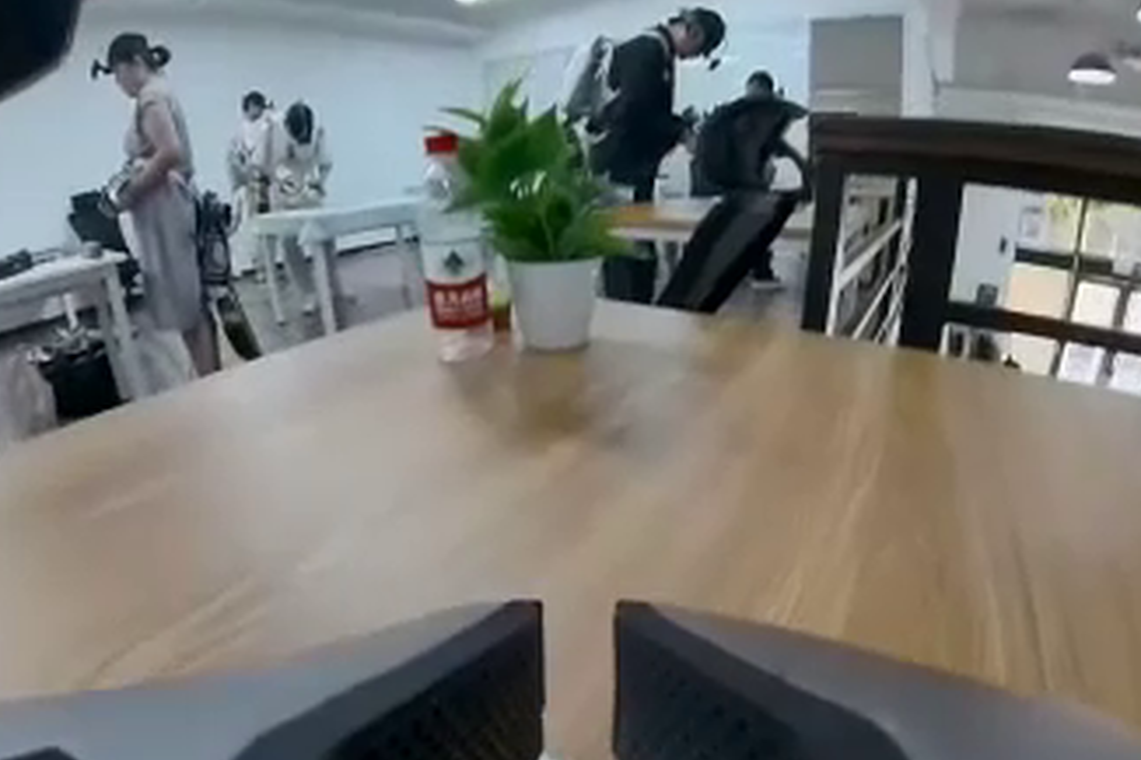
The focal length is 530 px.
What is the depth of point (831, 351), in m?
0.600
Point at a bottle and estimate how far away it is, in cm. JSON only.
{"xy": [449, 232], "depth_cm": 54.8}
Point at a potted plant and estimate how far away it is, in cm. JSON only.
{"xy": [537, 194], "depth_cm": 58.2}
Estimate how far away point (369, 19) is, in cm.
549.9
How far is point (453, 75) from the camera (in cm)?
669.1
